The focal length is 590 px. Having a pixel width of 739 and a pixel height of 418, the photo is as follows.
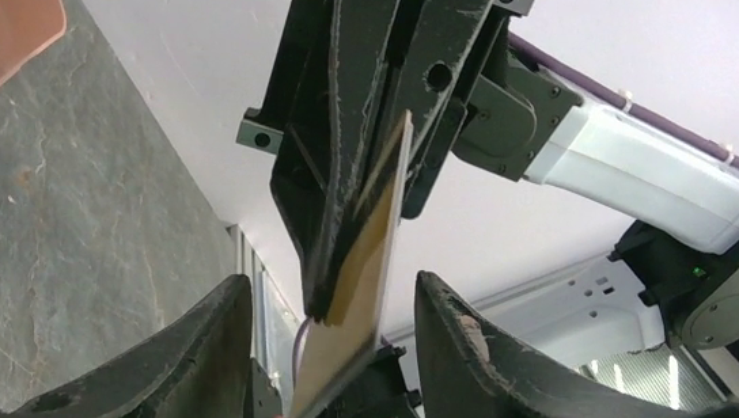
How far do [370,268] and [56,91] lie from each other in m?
0.356

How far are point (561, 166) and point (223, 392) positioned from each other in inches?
11.04

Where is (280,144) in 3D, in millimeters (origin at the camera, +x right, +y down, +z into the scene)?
(-33, -24, 218)

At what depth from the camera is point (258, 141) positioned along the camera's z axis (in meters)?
0.225

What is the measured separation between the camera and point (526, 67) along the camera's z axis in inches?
11.74

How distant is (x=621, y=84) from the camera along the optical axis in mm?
704

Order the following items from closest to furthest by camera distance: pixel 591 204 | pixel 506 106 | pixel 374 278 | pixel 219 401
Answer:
pixel 219 401 → pixel 374 278 → pixel 506 106 → pixel 591 204

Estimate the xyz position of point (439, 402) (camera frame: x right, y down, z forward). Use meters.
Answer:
(0.012, 0.034, 0.103)

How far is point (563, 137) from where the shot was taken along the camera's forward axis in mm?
328

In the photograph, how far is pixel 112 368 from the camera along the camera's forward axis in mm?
85

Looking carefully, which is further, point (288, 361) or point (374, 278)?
point (288, 361)

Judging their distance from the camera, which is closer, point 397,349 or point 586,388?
point 586,388

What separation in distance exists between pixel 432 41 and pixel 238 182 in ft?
1.764

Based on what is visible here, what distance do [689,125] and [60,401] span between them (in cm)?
82.3

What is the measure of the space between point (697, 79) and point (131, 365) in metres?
0.785

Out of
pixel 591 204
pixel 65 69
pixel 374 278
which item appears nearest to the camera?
pixel 374 278

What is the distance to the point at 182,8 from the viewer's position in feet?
1.868

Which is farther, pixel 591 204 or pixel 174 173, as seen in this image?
pixel 591 204

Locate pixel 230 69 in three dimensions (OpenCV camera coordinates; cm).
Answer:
(-14.7, -14.7, 61.3)

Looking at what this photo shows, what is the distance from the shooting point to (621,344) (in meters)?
0.446

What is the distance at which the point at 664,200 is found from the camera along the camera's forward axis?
38.3cm

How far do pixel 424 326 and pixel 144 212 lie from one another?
40.2cm

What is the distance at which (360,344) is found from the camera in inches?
5.00
